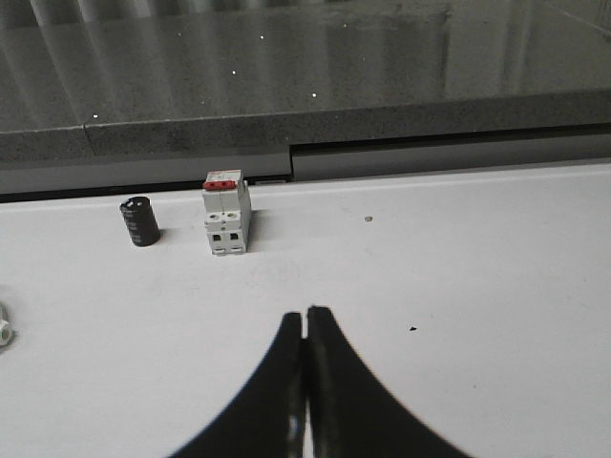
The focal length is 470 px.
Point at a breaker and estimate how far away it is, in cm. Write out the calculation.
Pixel: (225, 193)
Edge pixels: (224, 171), (230, 253)
Size in pixels = sqrt((230 - 224)^2 + (253 - 171)^2) = 82 px
True size: about 8.4 cm
Distance = focal length * true size / size in pixels = 470 * 8.4 / 82 = 48.1 cm
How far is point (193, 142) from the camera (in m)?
0.548
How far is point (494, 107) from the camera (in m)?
0.521
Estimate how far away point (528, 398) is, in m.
0.323
